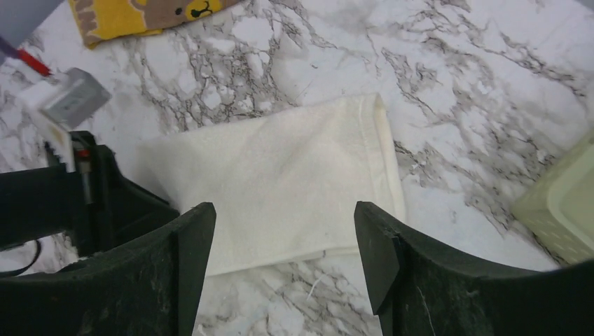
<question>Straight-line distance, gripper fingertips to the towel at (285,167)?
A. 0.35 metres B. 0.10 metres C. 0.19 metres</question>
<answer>C. 0.19 metres</answer>
